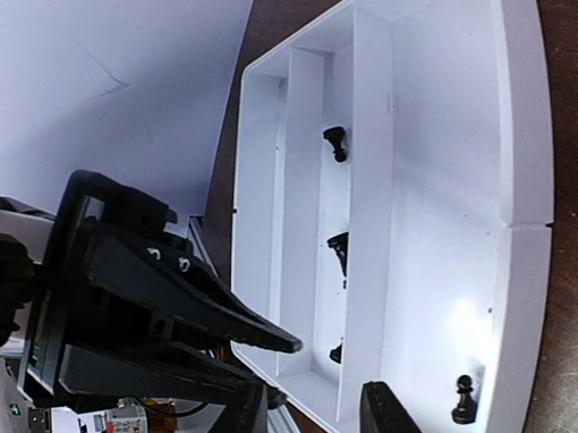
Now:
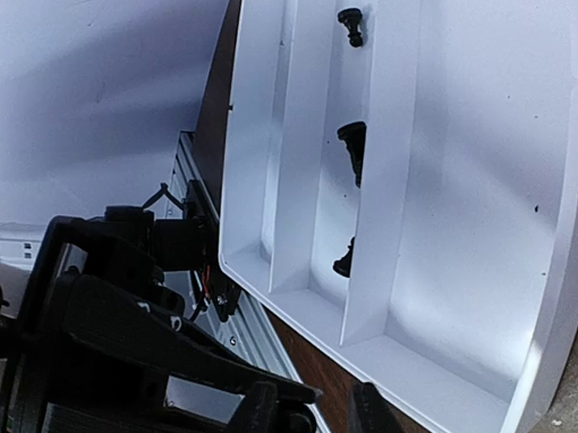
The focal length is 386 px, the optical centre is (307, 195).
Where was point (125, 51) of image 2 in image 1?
[134, 144]
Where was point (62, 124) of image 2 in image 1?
hidden
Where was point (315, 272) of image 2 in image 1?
[316, 357]
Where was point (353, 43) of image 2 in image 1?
[337, 159]
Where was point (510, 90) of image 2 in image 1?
[467, 209]
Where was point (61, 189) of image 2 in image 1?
hidden
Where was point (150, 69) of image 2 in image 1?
[158, 161]
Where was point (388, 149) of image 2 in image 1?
[368, 260]
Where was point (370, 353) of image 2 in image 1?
hidden
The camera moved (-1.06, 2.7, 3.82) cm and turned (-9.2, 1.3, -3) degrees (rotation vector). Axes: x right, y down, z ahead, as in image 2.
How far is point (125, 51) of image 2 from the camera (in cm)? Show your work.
Same point in image 1: (134, 144)
Lens distortion: too large to triangulate
Depth by eye ≈ 46.8 cm
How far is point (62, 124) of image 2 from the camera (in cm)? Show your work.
Same point in image 1: hidden, so can't triangulate
Depth by eye ≈ 49.3 cm
